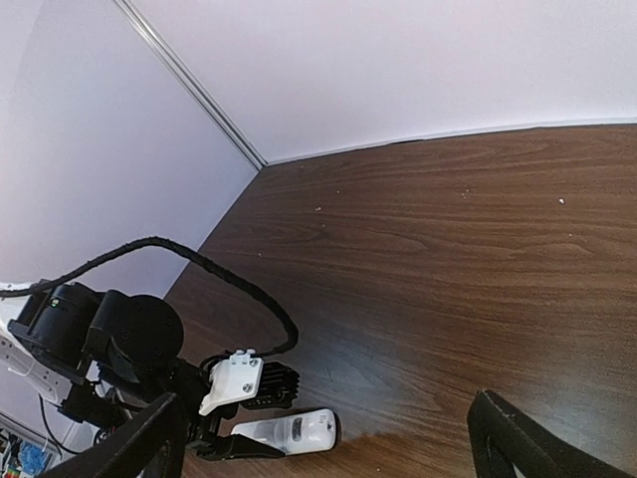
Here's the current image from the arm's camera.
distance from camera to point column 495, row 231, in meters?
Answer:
0.370
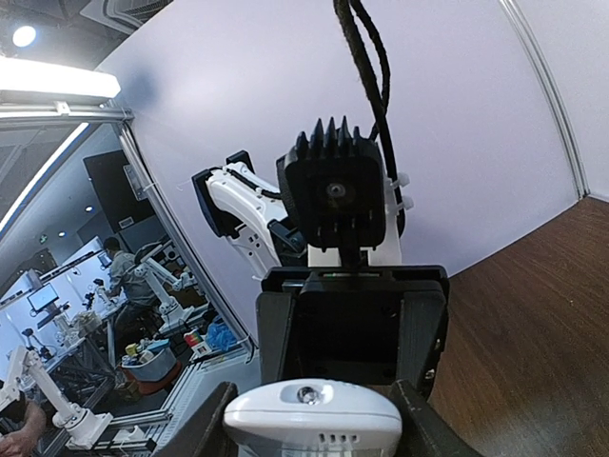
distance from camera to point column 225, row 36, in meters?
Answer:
0.651
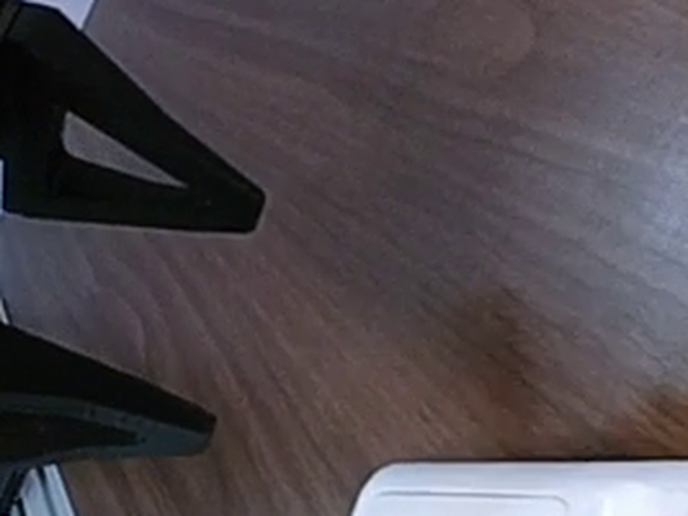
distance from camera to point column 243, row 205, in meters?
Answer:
0.228
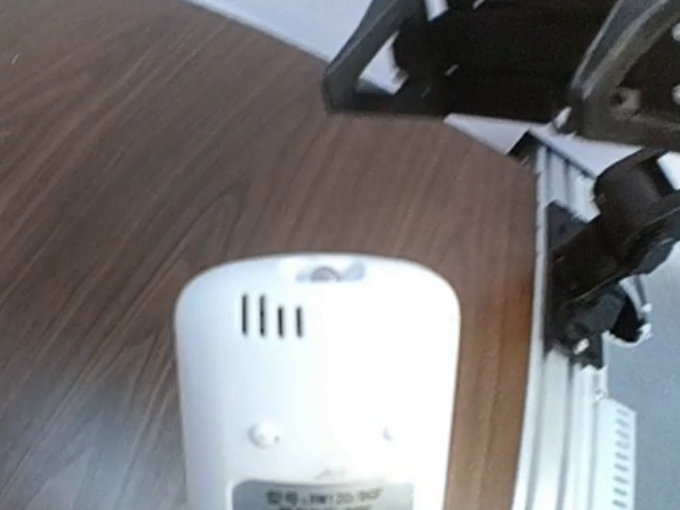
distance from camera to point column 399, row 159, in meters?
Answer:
0.509
